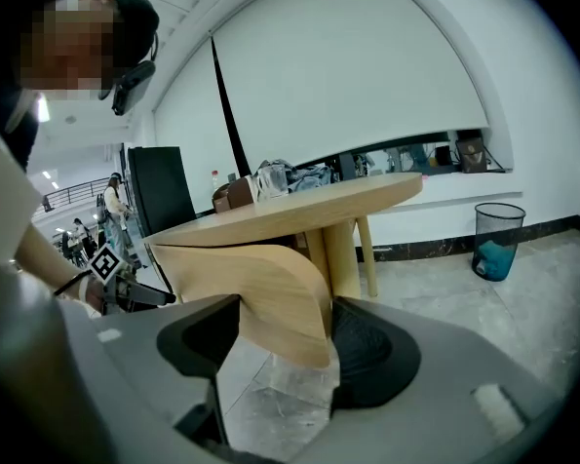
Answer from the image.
Q: Tell me the distance from the camera to the point at (240, 144). In centimeters, please. No need to be exact. Digits only.
A: 111
Q: depth from camera for the point at (274, 141)
In centimeters, please. No need to be exact. Digits only.
A: 95
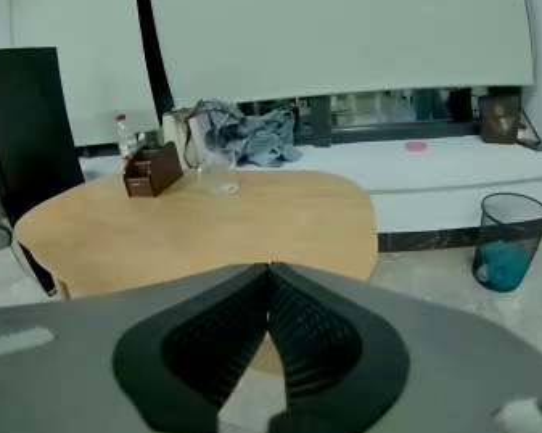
Q: Tell me the distance from the camera to the point at (364, 116). In centimeters, please. No need to be exact. Digits only.
A: 111
Q: depth from camera for the point at (349, 158)
In centimeters, please. No need to be exact. Digits only.
A: 87
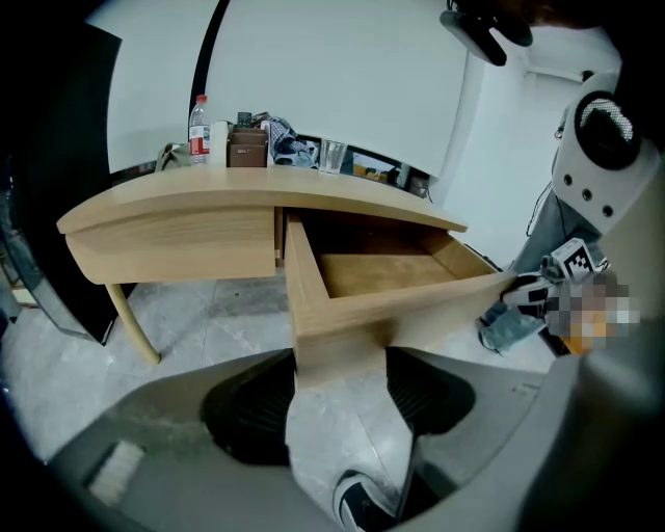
Q: Tell me the distance from the camera to the point at (382, 228). In centimeters, please. No need to be exact. Digits only.
A: 39
Q: depth from camera for the point at (361, 157)
In centimeters, please. No need to be exact. Digits only.
A: 109
